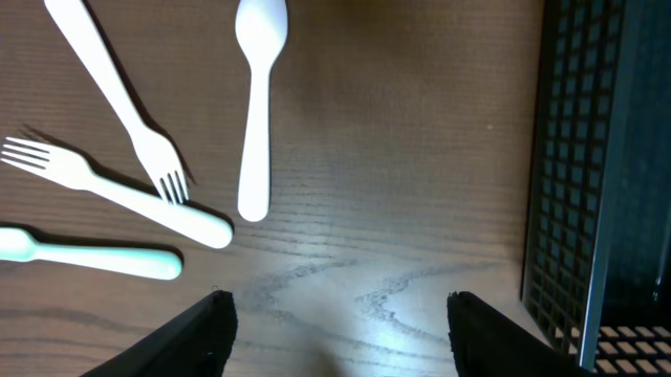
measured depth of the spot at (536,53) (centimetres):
22.4
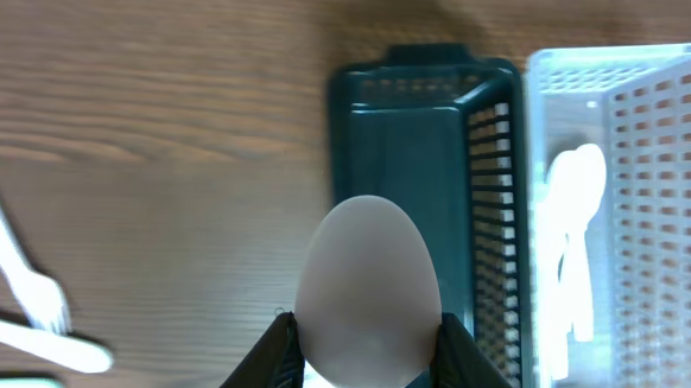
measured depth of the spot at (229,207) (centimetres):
32.5
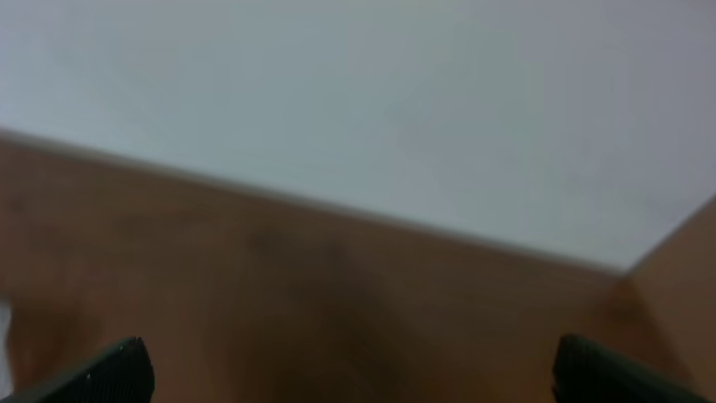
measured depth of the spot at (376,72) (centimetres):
45.1
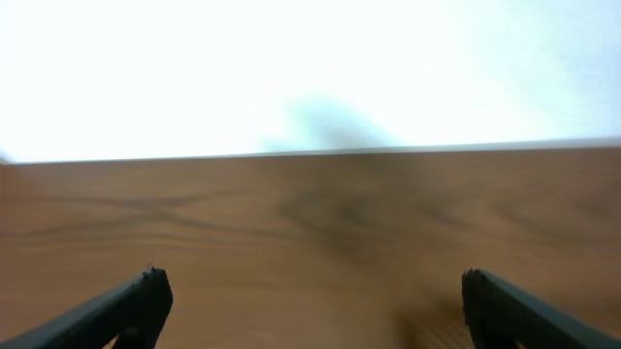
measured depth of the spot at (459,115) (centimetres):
41.9
